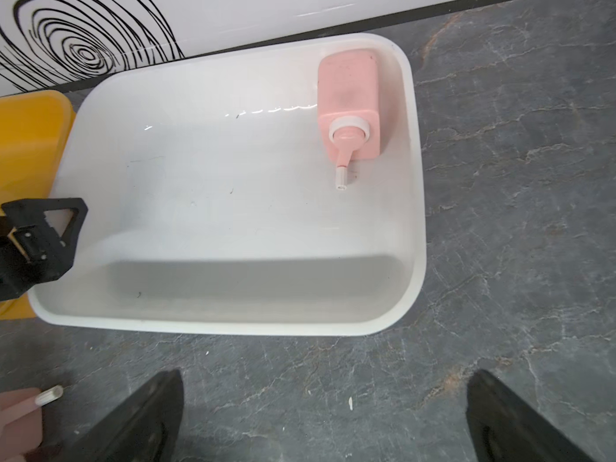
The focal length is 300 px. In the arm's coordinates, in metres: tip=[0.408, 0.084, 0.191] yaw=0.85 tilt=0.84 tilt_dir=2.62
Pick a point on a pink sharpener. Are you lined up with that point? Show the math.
Pink sharpener: pixel (348, 108)
Going straight down, the gripper lands at: (367, 354)
Gap right in the picture ≈ -0.001 m
Gap up in the picture ≈ 0.176 m
Picture right, in the arm's axes = (cos(yaw), sin(yaw)) = (cos(0.85), sin(0.85)) = (0.660, 0.751)
Picture up, in the arm's axes = (-sin(yaw), cos(yaw)) = (-0.751, 0.660)
Move = gap right × picture right + gap up × picture up = -0.001 × (0.660, 0.751) + 0.176 × (-0.751, 0.660) = (-0.133, 0.115) m
Goal = tip + move = (0.408, 0.084) + (-0.133, 0.115) = (0.275, 0.199) m
Distance to move = √((-0.133)² + 0.115²) = 0.176 m
Lined up (within 0.02 m)? 0.176 ≥ 0.02, so no
